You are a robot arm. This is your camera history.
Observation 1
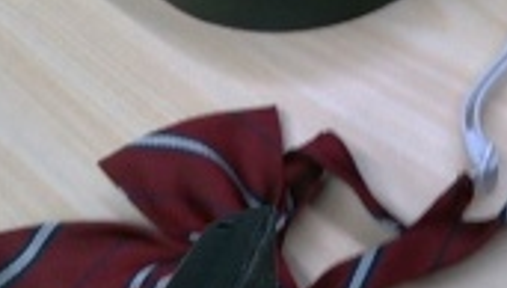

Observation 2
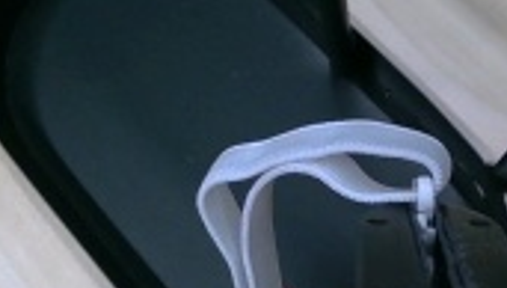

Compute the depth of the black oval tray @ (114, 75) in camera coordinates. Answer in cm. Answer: 35
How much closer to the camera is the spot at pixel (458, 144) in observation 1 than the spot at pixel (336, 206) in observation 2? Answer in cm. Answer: 10
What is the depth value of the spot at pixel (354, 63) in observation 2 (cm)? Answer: 31
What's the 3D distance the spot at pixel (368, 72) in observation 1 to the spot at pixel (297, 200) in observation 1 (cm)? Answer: 5
